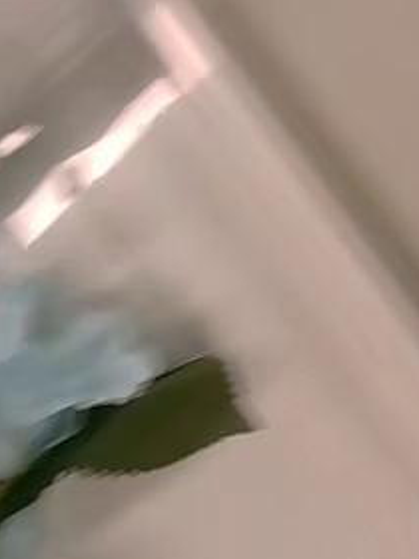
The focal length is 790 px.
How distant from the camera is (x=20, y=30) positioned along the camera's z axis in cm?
30.1

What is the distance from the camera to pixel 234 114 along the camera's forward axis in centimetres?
28.4

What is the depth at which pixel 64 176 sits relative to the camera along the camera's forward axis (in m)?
0.30

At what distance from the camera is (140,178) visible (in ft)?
0.97

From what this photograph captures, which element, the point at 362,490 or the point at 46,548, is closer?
the point at 362,490

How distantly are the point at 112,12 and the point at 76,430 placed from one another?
152mm

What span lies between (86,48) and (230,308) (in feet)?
0.34

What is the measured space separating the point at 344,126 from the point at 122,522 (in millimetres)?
174

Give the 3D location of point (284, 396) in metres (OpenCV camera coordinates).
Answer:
(0.028, 0.044, 0.289)

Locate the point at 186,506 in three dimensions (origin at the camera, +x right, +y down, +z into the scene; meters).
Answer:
(-0.009, 0.089, 0.302)

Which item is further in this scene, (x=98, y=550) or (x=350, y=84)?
(x=98, y=550)

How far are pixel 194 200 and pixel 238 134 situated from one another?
2.8cm

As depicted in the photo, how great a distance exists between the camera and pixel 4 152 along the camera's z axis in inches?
11.85

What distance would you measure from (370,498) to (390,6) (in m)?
0.17

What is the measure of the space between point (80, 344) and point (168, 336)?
1.32 inches

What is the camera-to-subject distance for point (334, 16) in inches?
10.76

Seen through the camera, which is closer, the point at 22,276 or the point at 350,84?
the point at 350,84

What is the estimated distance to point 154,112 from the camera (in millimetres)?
291

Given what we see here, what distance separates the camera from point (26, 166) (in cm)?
30.2

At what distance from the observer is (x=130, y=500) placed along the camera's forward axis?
0.31 metres

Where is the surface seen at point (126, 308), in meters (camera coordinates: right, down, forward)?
(-0.030, 0.012, 0.301)
